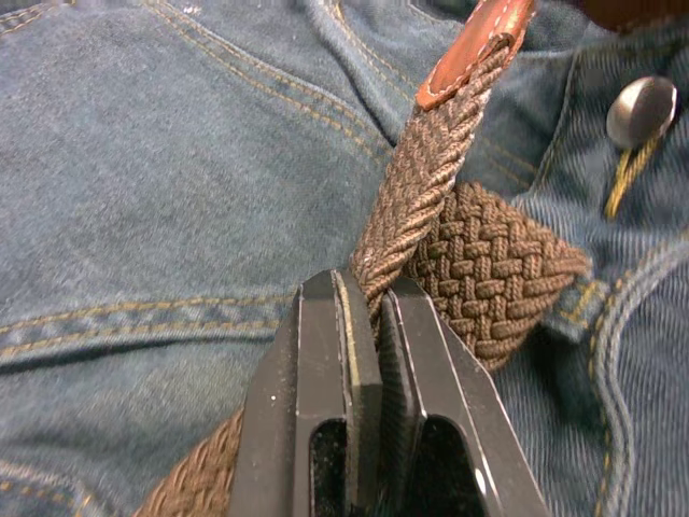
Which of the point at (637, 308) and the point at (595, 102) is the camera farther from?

It's the point at (595, 102).

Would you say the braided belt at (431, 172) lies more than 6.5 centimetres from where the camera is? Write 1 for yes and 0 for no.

1

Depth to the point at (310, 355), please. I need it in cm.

Roughly 6.4 centimetres from the viewpoint.

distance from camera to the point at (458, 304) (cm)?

Close to 8.4 centimetres.

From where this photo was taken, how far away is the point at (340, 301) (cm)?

About 7.5 centimetres.

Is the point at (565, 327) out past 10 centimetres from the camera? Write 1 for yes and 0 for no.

0

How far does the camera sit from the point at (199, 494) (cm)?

6.8 centimetres.

